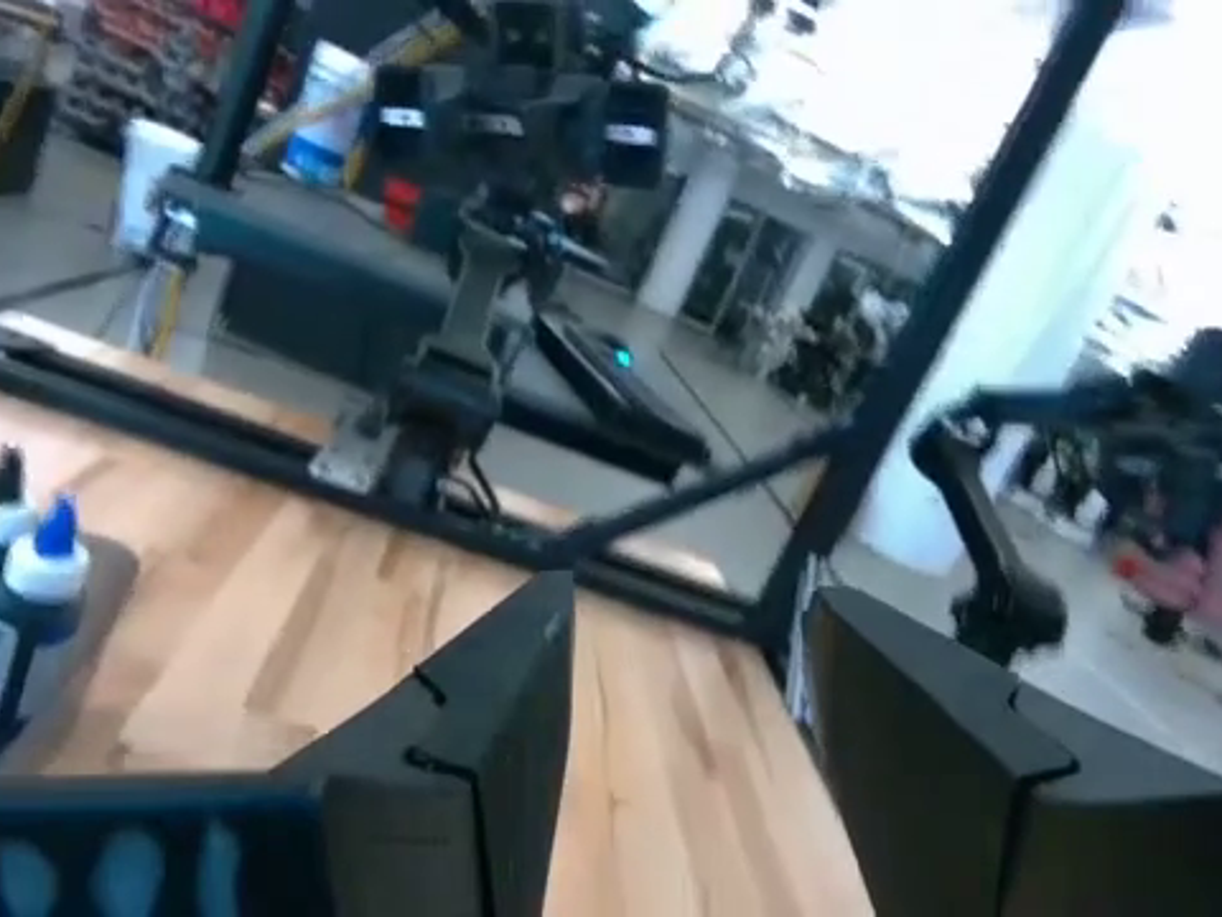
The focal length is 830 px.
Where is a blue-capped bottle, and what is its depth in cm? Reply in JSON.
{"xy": [34, 607], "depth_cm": 32.4}
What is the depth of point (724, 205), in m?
3.98
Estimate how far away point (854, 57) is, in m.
3.64
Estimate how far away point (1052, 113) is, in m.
0.66
